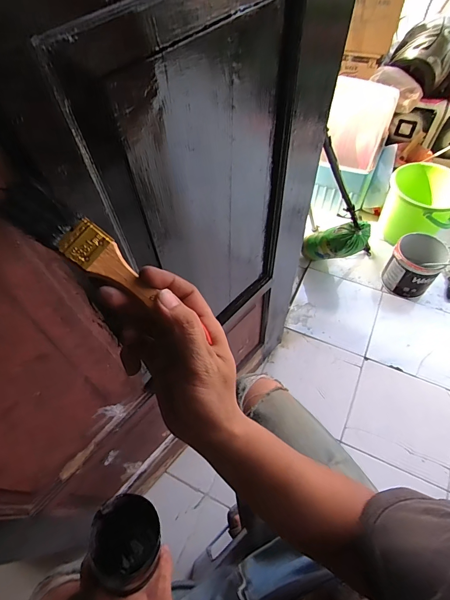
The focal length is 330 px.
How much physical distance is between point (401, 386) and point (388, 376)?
4.8 cm

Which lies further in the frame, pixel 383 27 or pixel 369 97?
pixel 383 27

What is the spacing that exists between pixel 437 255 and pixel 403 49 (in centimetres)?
91.3

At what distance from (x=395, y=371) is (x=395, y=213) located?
602 millimetres

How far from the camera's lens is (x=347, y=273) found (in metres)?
1.356

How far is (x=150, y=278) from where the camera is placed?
241 millimetres

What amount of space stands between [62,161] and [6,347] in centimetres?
17.6

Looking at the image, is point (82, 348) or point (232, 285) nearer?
point (82, 348)

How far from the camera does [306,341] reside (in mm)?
1154

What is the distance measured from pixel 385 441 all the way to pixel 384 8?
5.200ft

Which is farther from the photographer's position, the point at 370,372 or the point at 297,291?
the point at 297,291

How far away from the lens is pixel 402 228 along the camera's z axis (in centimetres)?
128.5

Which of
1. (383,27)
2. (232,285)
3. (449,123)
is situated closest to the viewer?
(232,285)

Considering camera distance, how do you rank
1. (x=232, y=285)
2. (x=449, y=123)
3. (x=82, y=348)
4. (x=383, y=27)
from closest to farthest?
(x=82, y=348)
(x=232, y=285)
(x=383, y=27)
(x=449, y=123)

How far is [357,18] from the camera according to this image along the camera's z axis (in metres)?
1.344

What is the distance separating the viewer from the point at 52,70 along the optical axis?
20.8cm

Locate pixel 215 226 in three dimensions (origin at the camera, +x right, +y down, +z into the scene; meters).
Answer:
(-0.013, -0.099, 0.447)

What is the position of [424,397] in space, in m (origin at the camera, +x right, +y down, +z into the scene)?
(0.624, 0.306, 1.047)

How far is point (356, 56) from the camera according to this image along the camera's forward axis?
143.1 centimetres

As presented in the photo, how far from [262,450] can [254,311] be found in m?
0.537

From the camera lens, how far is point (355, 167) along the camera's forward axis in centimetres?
131.6

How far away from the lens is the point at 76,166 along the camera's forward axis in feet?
0.816

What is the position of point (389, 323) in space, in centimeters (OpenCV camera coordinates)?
(59.1, 8.4, 120.3)
